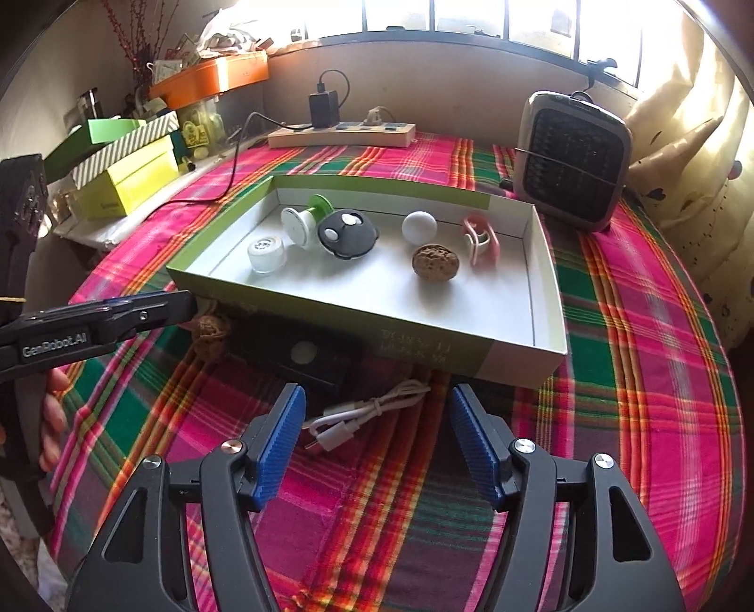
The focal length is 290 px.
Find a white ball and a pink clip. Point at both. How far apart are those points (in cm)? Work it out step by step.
White ball: at (420, 226), depth ≈ 19.8 cm
Pink clip: at (480, 234), depth ≈ 20.4 cm
Gap across the image ≈ 4.8 cm
Depth gap = 20.4 − 19.8 = 0.6 cm
Straight-line distance = √(gap across the image² + depth gap²) = √(4.8² + 0.6²) = 4.8 cm
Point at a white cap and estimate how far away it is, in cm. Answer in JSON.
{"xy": [268, 255], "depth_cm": 18.4}
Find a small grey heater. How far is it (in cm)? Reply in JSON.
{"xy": [574, 147], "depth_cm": 18.3}
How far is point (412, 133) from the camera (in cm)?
39.3
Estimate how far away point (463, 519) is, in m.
0.098
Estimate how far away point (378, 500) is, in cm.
10.7
